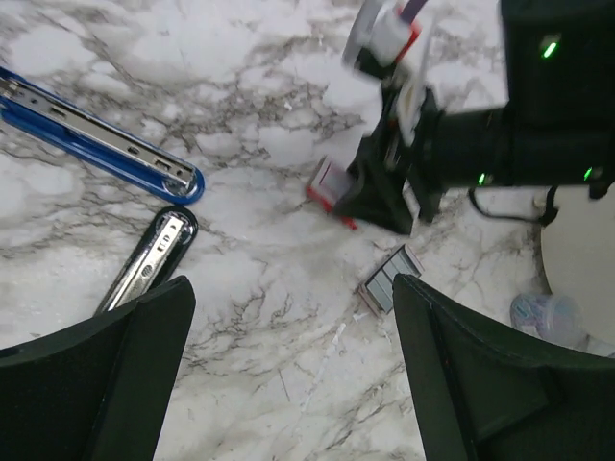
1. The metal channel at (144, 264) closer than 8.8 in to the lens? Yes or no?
no
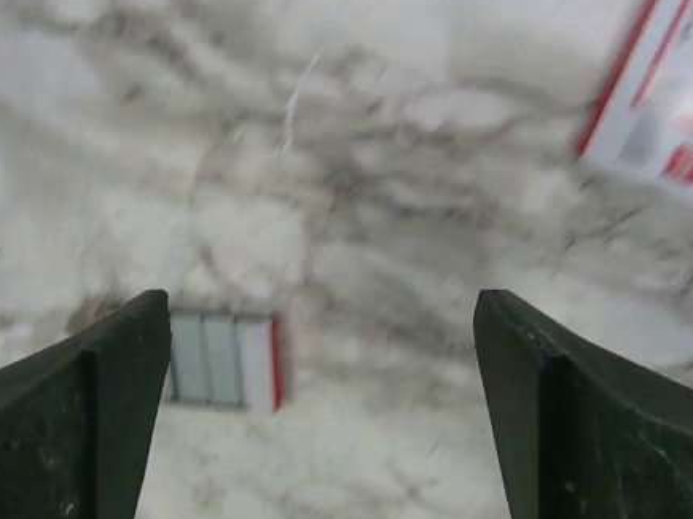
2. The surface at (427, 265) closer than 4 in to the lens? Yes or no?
no
